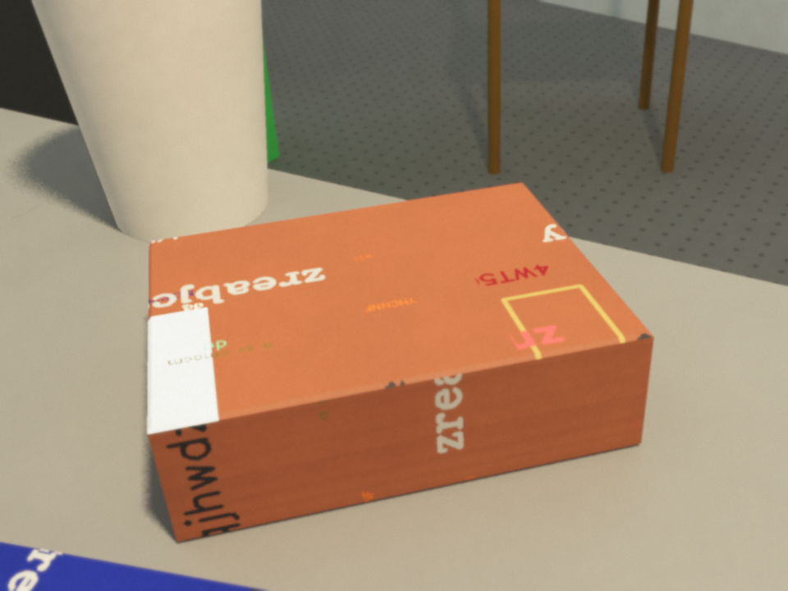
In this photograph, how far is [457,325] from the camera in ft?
0.566

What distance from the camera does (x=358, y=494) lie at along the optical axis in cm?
17.0

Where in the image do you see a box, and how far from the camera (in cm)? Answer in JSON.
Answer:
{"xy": [380, 357], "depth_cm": 16.5}

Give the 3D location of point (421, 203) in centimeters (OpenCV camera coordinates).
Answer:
(0.7, -2.3, 21.8)

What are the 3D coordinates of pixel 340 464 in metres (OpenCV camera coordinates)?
(-0.010, 0.032, 0.165)

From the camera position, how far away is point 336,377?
16.1 centimetres

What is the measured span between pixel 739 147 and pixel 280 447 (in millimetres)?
2079

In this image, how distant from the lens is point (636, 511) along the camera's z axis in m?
0.167

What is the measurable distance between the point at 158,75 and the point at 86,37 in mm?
20

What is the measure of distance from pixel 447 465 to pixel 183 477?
5.0 cm

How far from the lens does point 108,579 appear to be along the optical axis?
0.399 ft

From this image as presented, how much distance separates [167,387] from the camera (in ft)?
0.529

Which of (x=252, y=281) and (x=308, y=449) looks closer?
(x=308, y=449)

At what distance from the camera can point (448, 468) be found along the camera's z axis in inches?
6.78

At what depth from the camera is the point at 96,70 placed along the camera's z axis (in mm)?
236

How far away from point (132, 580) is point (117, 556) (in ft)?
0.156

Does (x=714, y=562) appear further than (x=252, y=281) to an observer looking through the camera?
No

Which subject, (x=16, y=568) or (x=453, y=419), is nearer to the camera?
(x=16, y=568)
